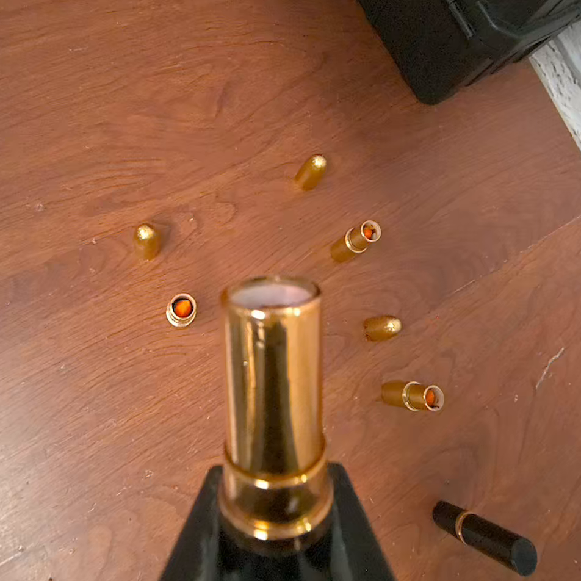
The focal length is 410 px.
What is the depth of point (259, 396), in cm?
6.5
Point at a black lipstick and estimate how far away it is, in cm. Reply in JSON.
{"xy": [483, 537], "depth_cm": 27.9}
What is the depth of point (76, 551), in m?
0.264
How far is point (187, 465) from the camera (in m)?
0.291
